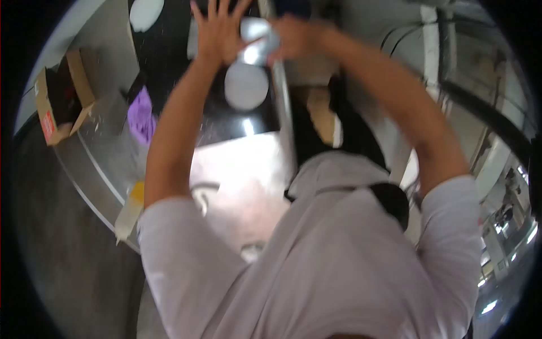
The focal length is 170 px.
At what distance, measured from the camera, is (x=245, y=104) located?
14.31 inches

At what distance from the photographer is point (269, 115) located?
40.7cm

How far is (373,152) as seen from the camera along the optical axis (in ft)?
1.95

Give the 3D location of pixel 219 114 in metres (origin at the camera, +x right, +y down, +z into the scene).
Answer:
(-0.141, -0.151, 0.382)

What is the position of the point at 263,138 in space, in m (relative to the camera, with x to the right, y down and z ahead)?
(-0.042, -0.116, 0.514)

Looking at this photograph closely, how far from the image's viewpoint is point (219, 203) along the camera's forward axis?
2.009 feet

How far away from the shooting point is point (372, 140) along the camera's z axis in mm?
630

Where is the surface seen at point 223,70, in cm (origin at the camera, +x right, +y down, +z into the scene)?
(-11.9, -23.4, 31.5)

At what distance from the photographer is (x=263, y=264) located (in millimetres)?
192

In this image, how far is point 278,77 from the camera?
1.160 feet

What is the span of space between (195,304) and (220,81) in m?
0.40

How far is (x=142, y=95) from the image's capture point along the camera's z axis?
0.31 metres

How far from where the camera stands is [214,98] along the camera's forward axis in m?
0.35
